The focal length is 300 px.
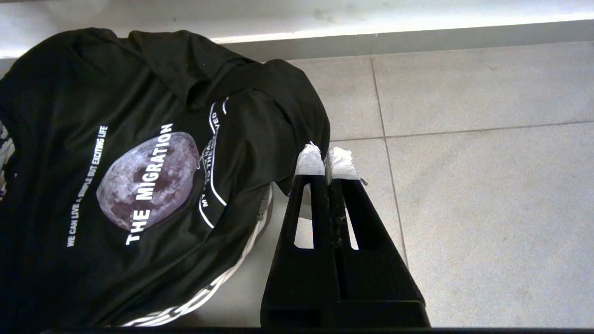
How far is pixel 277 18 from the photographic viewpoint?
63.9 centimetres

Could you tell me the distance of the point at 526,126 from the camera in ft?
2.270

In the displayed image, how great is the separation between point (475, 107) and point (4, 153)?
0.870 meters

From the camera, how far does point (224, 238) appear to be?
290 mm

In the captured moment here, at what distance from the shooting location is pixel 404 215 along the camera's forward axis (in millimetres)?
639

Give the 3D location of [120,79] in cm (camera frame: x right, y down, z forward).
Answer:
(-22.6, -11.3, 37.5)

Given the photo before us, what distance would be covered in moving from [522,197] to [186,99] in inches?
27.42

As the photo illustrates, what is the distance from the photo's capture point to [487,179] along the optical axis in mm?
658

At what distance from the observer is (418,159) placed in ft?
2.216

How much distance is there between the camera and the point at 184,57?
353 mm

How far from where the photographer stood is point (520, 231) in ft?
2.044

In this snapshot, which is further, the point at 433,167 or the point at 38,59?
the point at 433,167

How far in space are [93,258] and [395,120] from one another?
2.063ft

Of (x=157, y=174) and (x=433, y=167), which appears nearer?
(x=157, y=174)

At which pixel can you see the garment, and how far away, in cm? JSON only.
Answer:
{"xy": [149, 176], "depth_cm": 34.2}

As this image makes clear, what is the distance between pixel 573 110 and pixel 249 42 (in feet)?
2.544

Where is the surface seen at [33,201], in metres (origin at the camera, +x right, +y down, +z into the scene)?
(-0.295, 0.036, 0.329)

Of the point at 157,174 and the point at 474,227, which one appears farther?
the point at 474,227
